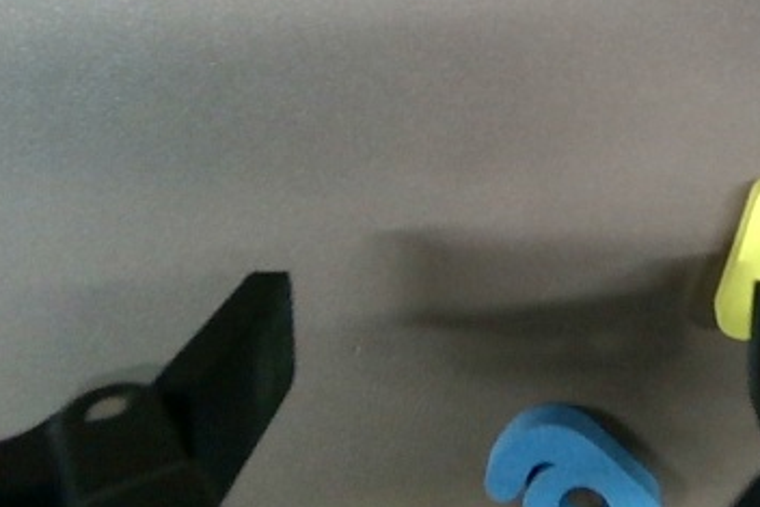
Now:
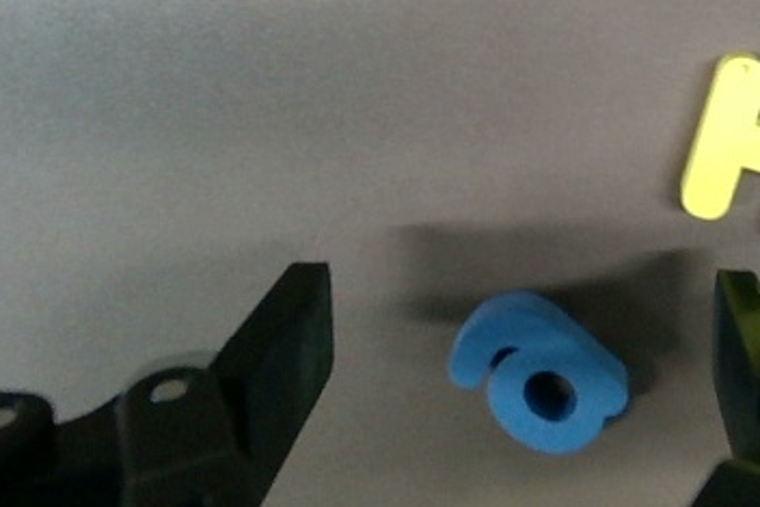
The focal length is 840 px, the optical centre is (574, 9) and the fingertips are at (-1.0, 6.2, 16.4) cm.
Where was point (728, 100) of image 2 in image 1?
out of view
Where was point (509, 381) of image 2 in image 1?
[545, 496]
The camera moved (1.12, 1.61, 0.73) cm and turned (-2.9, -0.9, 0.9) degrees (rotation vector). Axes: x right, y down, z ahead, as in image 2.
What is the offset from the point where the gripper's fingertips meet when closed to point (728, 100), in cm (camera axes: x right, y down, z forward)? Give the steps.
Match in image 1: out of view, so can't triangulate
Depth by eye ≈ 15.5 cm
Right of the camera = (x − centre x) × depth / focal length = (728 − 574) × 15.5 / 840 = 2.8 cm
Down from the camera = (y − centre y) × depth / focal length = (100 − 9) × 15.5 / 840 = 1.7 cm
Offset = (right, down, depth) − fingertips = (2.8, 1.7, 15.5) − (-1.0, 6.2, 16.4) = (3.8, -4.5, -0.9) cm
Is that point where the fingertips would close? no
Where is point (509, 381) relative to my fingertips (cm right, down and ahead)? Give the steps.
Match in image 1: (545, 496)
Lens distortion: small
With the camera's turn undone = (545, 496) rotated by (2.9, 0.9, -0.9) degrees = (566, 441)
Parallax in y = 441 − 381 = 60 px
Pixels from centre = 441 − 9 = 432 px
Depth = (focal length × move down − pixels from centre × move ahead) / parallax = (840 × 1.61 − 432 × 0.73) / 60 = (1352.4 − 315.36) / 60 = 1037.04 / 60 = 17.3 cm
Right of the camera = (x − centre x) × depth / focal length = (509 − 574) × 17.3 / 840 = -1.3 cm
Down from the camera = (y − centre y) × depth / focal length = (381 − 9) × 17.3 / 840 = 7.7 cm
Offset = (right, down, depth) − fingertips = (-1.3, 7.7, 17.3) − (-1.0, 6.2, 16.4) = (-0.3, 1.5, 0.9) cm
Is that point where the fingertips would close? maybe
